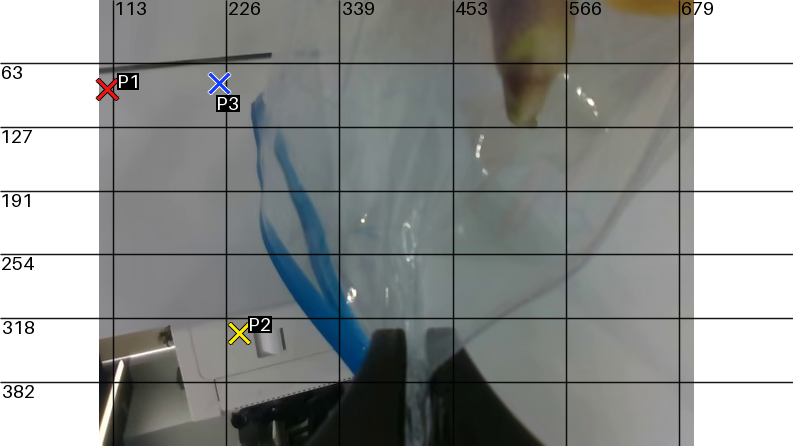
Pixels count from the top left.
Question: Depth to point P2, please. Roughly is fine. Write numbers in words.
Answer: fifty-eight centimetres

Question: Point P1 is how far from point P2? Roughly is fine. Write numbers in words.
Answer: thirty-one centimetres

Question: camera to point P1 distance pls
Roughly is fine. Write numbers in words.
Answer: forty-five centimetres

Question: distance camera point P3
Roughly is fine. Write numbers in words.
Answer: forty-seven centimetres

